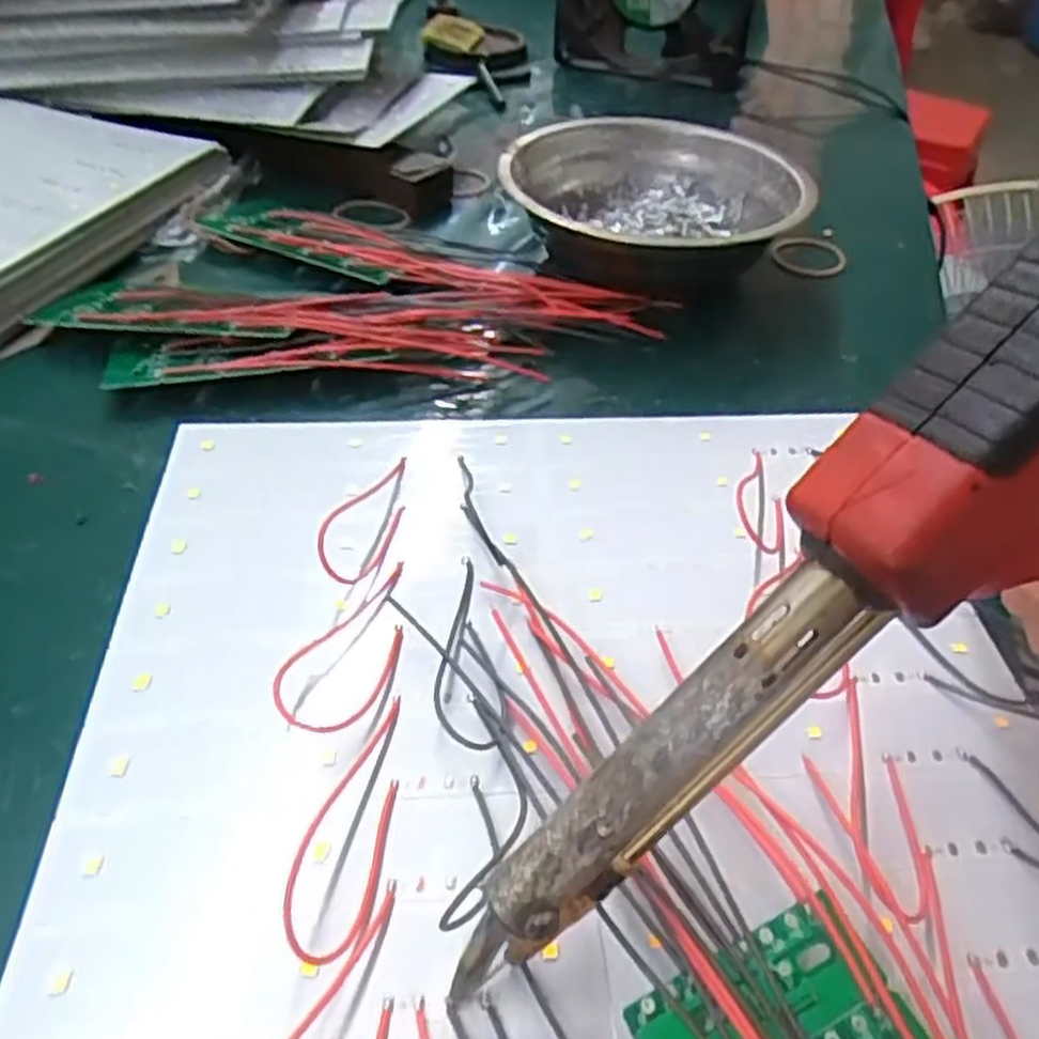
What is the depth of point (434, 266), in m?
0.346
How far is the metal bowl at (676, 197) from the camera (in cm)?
36.3
